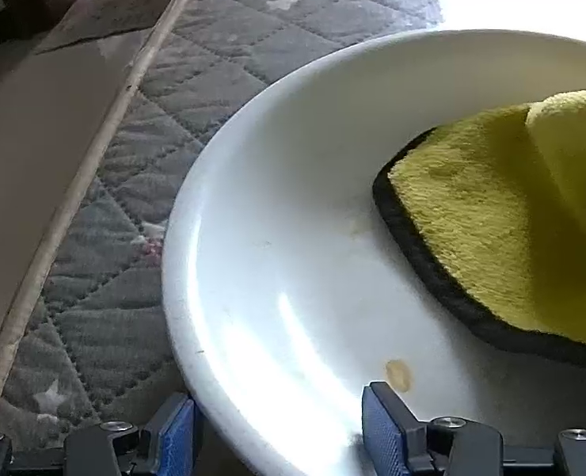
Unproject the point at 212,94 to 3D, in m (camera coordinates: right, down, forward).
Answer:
(-0.045, -0.080, 0.325)

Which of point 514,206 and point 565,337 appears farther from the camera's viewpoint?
point 514,206

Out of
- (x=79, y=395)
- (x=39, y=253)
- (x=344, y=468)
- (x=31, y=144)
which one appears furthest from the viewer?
(x=31, y=144)

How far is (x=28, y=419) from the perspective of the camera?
0.199 m

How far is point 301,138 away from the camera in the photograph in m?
0.217

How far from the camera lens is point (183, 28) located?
0.395 metres

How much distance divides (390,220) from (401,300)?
3.2 cm

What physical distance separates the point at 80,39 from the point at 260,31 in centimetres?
191.8

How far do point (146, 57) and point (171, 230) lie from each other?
0.774ft

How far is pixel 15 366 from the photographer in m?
0.217

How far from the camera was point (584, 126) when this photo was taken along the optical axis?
0.169 m

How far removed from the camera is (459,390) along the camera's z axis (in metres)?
0.167

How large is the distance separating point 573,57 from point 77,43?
2.098 m

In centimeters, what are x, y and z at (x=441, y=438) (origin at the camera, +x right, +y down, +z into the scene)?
(2.8, 3.8, 10.6)

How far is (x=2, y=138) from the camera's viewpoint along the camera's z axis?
1654mm

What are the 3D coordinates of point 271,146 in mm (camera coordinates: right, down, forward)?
(-8, -32, 210)

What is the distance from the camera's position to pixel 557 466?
0.281 feet

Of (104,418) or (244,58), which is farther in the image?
(244,58)

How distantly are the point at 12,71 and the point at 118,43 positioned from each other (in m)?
0.449

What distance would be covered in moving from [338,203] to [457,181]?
0.152 feet

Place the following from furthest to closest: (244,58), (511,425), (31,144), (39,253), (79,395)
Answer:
(31,144)
(244,58)
(39,253)
(79,395)
(511,425)

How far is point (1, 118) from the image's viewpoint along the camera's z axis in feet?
5.709

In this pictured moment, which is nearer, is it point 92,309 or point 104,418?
point 104,418
